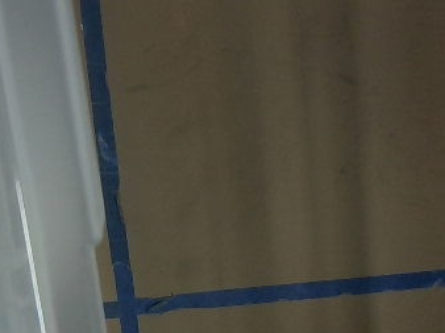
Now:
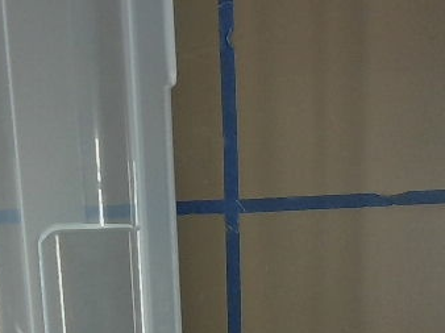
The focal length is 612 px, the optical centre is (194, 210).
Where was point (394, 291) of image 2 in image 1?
out of view
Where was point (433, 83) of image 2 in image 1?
out of view
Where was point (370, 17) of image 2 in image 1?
out of view
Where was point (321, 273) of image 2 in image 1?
out of view
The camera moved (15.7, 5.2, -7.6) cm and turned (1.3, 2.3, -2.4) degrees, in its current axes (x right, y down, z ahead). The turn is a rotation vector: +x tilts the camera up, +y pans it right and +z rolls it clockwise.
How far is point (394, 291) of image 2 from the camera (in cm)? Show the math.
Match in image 1: out of view, so can't triangulate
Depth ≈ 44.9 cm
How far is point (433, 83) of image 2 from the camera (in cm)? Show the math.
Match in image 1: out of view, so can't triangulate
Depth ≈ 42.2 cm
